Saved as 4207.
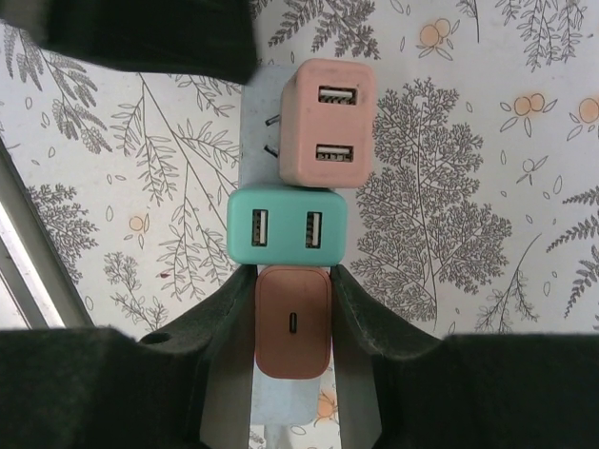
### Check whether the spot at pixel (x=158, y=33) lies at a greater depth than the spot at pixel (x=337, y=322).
Yes.

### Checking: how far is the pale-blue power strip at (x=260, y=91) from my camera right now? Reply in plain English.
It's 6.3 inches away.

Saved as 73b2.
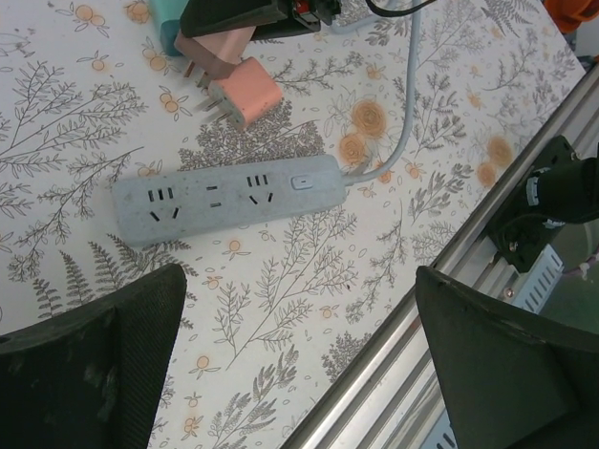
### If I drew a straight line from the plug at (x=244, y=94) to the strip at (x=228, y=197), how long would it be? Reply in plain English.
Looks like 3.4 inches.

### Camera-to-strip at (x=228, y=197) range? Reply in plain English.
It's roughly 10.7 inches from the lens.

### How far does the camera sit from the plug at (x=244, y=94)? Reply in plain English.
The depth is 11.4 inches.

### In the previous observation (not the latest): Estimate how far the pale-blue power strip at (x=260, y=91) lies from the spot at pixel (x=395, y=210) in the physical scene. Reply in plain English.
About 3.7 inches.

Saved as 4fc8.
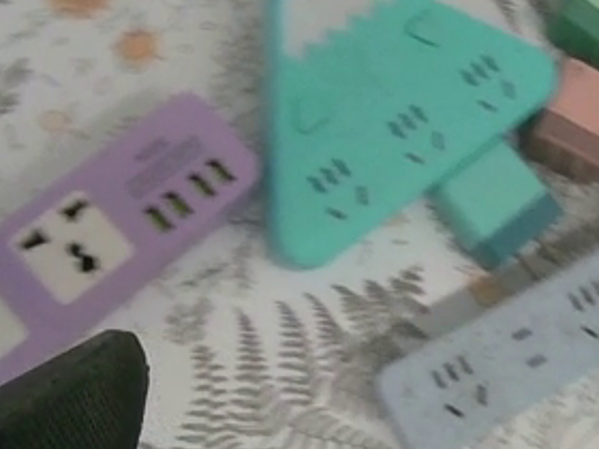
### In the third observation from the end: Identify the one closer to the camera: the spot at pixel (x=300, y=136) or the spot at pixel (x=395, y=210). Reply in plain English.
the spot at pixel (x=300, y=136)

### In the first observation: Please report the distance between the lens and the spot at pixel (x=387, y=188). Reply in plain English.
Estimated at 7.8 inches.

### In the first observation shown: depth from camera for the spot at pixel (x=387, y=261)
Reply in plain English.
Depth: 8.1 inches.

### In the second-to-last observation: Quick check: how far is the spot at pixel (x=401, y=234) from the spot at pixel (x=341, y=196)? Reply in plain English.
I'd say 3.6 inches.

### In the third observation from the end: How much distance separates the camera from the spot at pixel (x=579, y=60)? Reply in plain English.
Roughly 7.5 inches from the viewpoint.

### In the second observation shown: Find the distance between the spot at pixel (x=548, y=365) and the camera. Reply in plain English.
Around 2.7 inches.

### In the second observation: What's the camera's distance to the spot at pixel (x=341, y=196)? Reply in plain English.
It's about 12.0 inches away.

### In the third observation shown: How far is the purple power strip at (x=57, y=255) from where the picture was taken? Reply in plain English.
Around 13.2 inches.

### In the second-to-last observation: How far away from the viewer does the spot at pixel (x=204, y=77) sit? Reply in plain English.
Maybe 11.9 inches.

